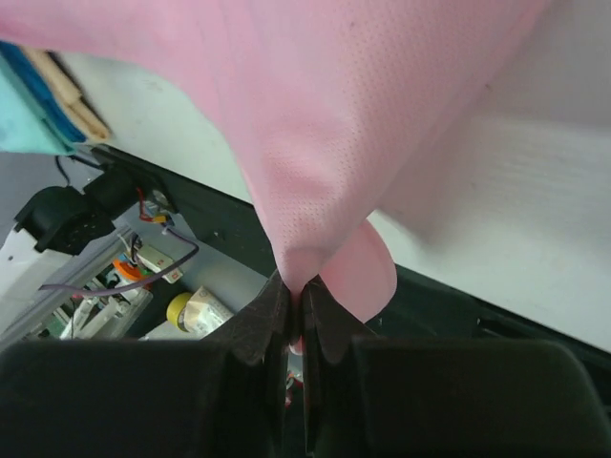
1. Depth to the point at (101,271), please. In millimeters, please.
835 millimeters.
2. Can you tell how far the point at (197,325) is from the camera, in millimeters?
774 millimeters.
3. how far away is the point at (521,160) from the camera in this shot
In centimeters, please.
16.2 centimeters.
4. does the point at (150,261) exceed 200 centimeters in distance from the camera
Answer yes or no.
No.
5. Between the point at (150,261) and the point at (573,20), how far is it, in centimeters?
80.6 centimeters.
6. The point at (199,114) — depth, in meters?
0.316 meters.
